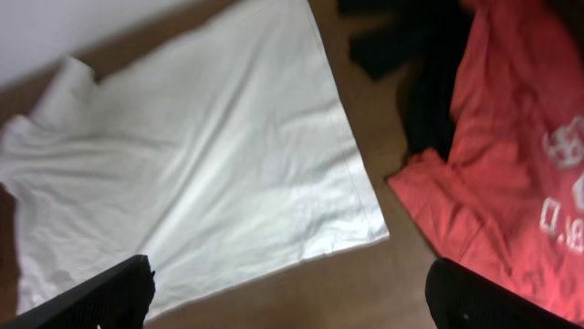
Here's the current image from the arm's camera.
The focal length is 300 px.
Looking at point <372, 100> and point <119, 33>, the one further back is point <119, 33>.
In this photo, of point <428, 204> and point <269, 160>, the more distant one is point <269, 160>.
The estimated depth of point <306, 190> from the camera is 19.3 in.
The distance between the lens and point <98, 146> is 22.7 in.
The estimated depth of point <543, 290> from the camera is 15.4 in.
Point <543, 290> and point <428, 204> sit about 6.9 in from each other.
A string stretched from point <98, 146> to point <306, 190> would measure 16.5 in.
